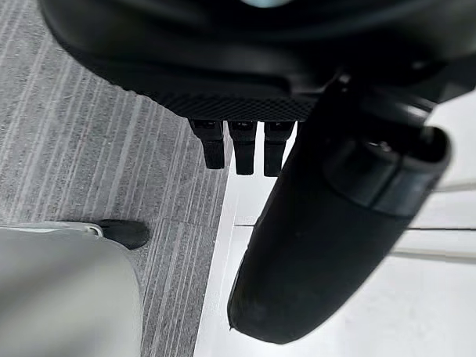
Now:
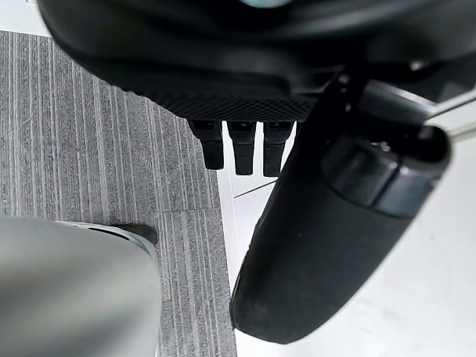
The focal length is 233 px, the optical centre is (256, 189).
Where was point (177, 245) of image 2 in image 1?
[165, 254]
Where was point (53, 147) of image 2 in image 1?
[84, 128]
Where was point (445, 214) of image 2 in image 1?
[438, 315]
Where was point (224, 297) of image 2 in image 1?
[192, 320]
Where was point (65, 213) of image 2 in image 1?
[72, 192]
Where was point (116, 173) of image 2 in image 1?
[133, 169]
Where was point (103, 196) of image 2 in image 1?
[113, 187]
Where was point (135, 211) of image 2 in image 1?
[138, 210]
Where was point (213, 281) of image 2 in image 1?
[187, 300]
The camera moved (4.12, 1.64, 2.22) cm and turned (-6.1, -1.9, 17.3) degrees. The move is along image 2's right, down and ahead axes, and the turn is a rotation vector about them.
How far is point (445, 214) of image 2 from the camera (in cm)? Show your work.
In image 1: (438, 315)
Lens distortion: small
With the camera's turn undone = (438, 315) rotated by (6.1, 1.9, -17.3) degrees = (469, 229)
Shift in x = 469 - 445 = 24 px
Pixels from centre = 469 - 256 = 213 px
Depth = (focal length × move right - pixels from centre × move ahead) / shift = (233 × 4.12 - 213 × 2.22) / 24 = (959.96 - 472.86) / 24 = 487.1 / 24 = 20.3 cm
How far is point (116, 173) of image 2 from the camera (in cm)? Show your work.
In image 1: (133, 169)
Lens distortion: small
With the camera's turn undone = (133, 169) rotated by (6.1, 1.9, -17.3) degrees = (138, 181)
Shift in x = 138 - 116 = 22 px
Pixels from centre = 138 - 256 = -118 px
Depth = (focal length × move right - pixels from centre × move ahead) / shift = (233 × 4.12 - (-118) × 2.22) / 22 = (959.96 - (-261.96)) / 22 = 1221.92 / 22 = 55.5 cm
